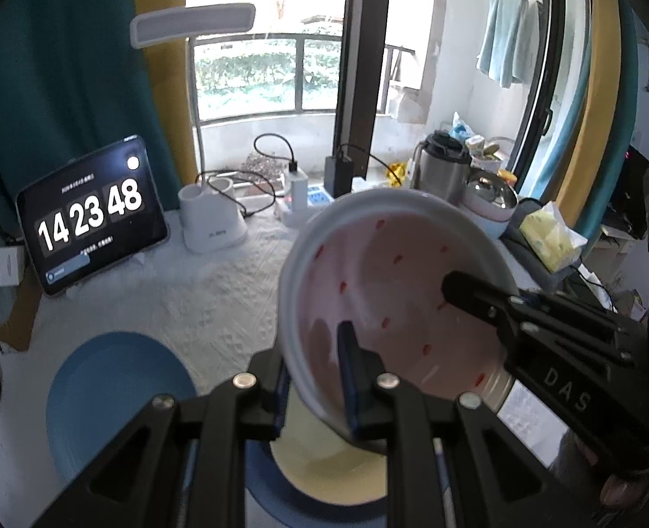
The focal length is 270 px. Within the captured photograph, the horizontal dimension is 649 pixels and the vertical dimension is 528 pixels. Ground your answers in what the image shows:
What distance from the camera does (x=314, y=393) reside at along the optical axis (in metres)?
0.09

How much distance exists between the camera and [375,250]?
15.4 cm

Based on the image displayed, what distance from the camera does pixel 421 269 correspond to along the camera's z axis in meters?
0.16

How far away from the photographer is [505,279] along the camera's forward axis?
0.12 metres

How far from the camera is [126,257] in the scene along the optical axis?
0.33 meters

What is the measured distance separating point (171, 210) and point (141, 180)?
0.11 metres

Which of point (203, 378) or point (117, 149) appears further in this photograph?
point (117, 149)

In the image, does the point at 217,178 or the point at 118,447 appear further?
the point at 217,178

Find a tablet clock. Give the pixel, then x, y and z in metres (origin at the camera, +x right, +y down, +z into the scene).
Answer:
(91, 216), at (-0.344, -0.070, 0.285)

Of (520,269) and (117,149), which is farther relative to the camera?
(520,269)

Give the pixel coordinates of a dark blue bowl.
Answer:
[316, 521]

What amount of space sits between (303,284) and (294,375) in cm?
3.9

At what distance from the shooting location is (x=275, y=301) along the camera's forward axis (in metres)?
0.33

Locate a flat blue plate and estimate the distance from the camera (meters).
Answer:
[113,397], 0.197 meters

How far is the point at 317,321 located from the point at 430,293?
72 mm

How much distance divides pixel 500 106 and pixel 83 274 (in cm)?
267.6

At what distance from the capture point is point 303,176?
403 millimetres

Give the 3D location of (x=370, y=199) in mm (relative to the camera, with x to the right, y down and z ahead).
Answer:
(23, -33, 134)

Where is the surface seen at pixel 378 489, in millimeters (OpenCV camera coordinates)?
(50, 200, 175)

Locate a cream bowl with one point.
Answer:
(329, 468)

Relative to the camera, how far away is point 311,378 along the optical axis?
88 mm
